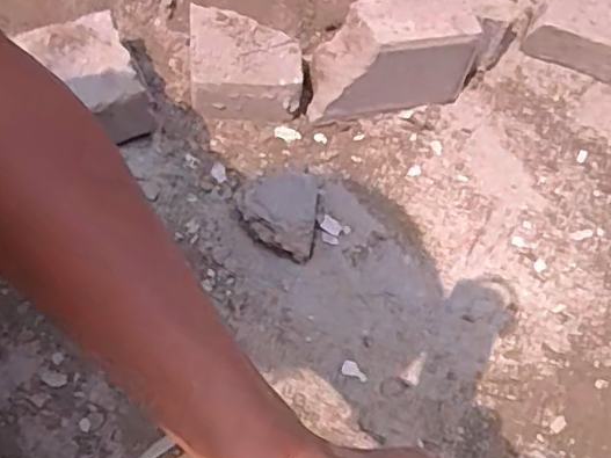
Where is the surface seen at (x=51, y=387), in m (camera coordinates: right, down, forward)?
(-0.205, 0.128, 0.551)

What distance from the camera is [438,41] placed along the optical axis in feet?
2.09

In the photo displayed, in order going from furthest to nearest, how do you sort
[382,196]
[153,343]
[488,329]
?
[382,196], [488,329], [153,343]

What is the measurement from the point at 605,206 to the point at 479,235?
140 mm

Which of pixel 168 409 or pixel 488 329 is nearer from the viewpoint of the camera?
pixel 168 409

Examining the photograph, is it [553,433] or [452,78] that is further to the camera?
[452,78]

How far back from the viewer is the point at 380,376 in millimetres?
573

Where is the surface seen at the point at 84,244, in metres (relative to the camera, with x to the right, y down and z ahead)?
(-0.087, 0.006, 0.271)

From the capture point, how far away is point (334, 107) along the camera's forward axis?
680mm

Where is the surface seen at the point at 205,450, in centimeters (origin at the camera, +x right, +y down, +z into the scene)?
(-3.9, 8.6, 26.6)

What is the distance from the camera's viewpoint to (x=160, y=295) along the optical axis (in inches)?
10.72

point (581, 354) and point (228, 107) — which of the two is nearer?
point (581, 354)

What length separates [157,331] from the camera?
0.881 feet

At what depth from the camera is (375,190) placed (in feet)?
2.21

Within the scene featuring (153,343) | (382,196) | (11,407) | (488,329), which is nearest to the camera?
(153,343)

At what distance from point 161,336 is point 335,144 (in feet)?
1.48

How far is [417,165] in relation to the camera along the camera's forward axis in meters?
0.69

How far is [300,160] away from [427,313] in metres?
0.19

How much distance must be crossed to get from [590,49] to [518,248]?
9.47 inches

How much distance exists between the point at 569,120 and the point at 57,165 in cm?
60.7

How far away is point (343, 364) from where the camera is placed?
1.884 feet

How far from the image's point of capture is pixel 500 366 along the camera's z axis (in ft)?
1.95

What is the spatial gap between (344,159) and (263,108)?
3.67 inches
